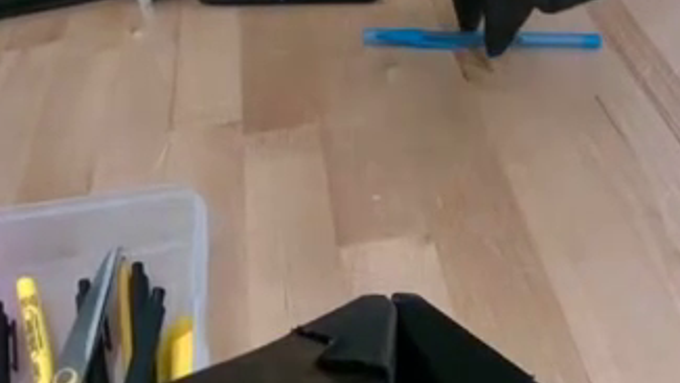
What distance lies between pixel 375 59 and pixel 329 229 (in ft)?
0.478

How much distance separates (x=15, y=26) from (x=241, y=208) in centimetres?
30.2

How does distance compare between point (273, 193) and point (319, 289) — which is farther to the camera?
point (273, 193)

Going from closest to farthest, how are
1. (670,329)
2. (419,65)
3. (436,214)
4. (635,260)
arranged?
(670,329) → (635,260) → (436,214) → (419,65)

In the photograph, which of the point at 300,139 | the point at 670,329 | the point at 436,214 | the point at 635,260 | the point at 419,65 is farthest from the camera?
the point at 419,65

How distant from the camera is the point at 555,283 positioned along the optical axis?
1.030ft

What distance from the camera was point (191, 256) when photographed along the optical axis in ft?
1.118

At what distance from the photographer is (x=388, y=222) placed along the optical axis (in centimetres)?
35.0

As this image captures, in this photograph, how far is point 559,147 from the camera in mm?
374

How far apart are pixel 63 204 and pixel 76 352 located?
0.266 feet

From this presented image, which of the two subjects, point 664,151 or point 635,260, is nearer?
point 635,260

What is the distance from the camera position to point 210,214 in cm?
36.9

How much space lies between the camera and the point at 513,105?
1.318 ft

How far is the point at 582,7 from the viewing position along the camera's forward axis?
0.463 metres

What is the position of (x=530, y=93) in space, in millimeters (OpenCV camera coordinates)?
(112, -58, 409)

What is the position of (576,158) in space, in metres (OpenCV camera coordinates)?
(0.125, -0.018, 0.368)

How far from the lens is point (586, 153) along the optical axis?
0.369 m

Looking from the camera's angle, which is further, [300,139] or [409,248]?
[300,139]

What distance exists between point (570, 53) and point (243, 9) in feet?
0.776

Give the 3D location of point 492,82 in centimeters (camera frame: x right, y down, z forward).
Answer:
(9.2, -6.6, 41.9)

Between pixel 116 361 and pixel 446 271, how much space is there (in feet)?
0.526

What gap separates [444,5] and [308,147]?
0.164m

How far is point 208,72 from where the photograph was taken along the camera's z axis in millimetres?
461
